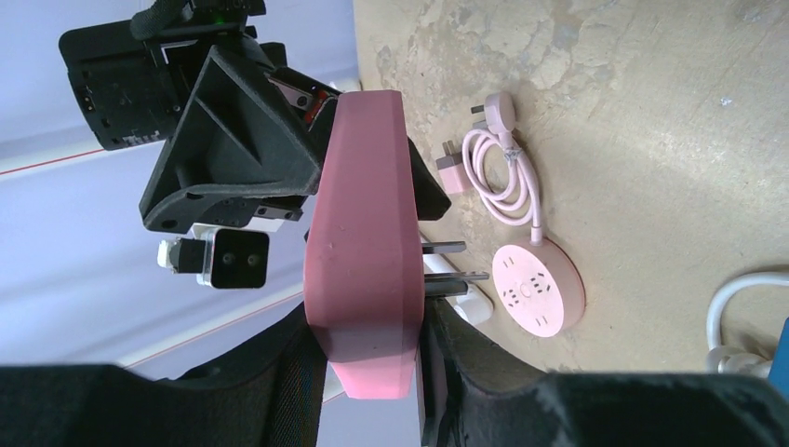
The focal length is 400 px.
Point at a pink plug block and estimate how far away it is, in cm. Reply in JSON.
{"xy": [363, 264], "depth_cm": 10.2}
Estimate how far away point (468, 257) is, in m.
0.54
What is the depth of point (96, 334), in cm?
73.5
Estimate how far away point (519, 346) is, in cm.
49.4
